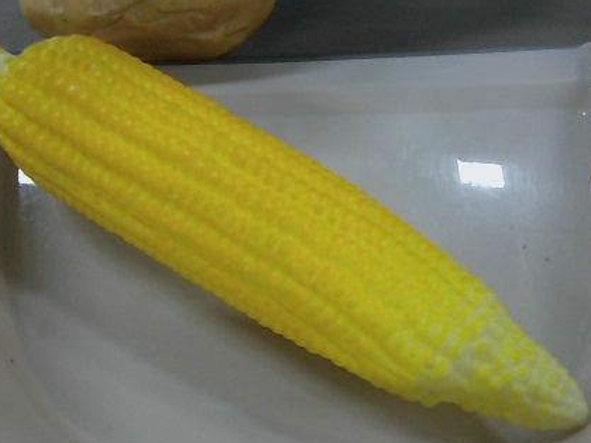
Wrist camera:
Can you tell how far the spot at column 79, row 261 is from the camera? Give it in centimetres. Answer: 21.8
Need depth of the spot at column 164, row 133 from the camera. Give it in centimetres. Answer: 18.5
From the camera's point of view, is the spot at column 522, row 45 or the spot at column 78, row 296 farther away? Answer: spot at column 522, row 45
